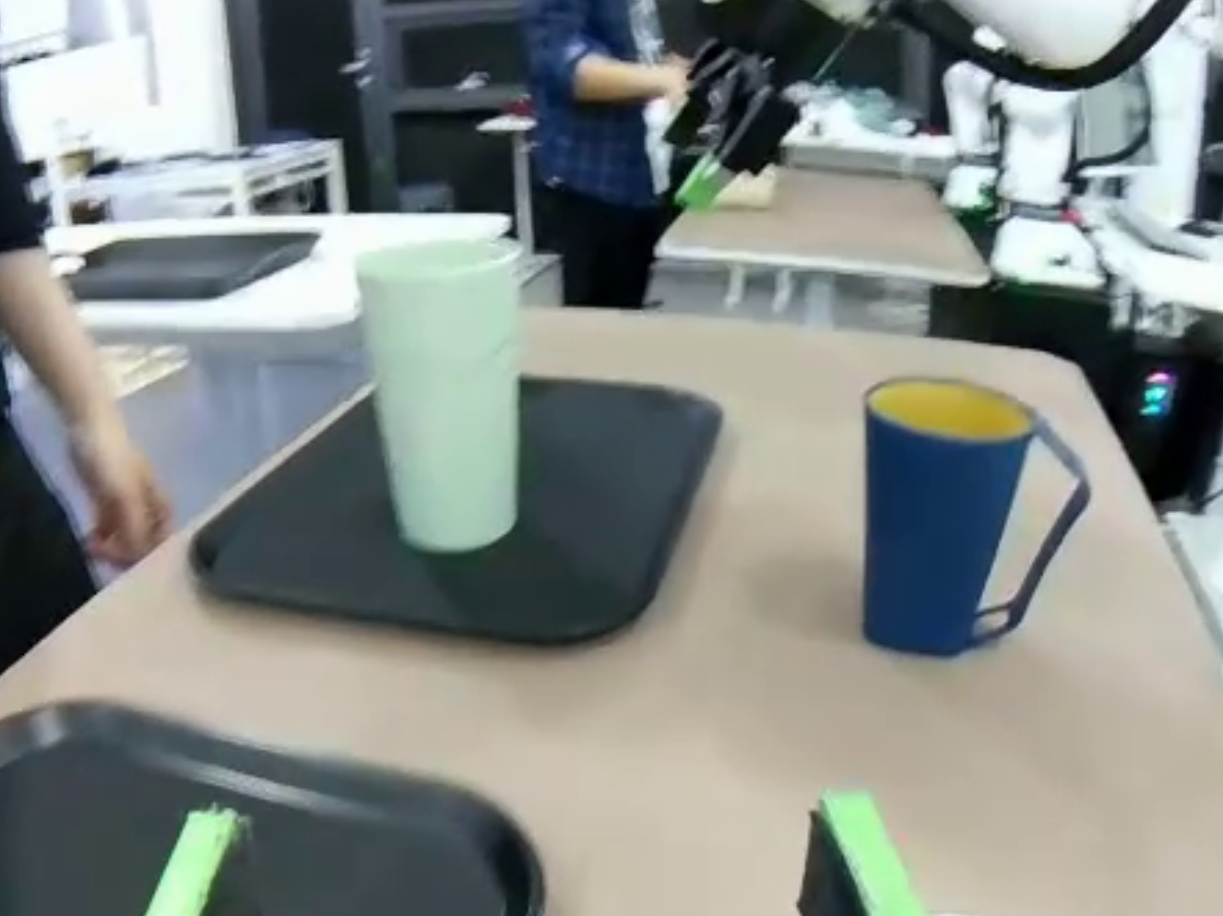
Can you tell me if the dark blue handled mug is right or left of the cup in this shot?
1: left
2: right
2
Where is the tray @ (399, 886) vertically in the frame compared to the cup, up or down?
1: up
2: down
2
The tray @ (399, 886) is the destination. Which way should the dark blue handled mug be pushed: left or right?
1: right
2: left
2
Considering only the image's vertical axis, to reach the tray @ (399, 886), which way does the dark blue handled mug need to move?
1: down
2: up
1
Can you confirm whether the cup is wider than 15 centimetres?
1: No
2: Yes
1
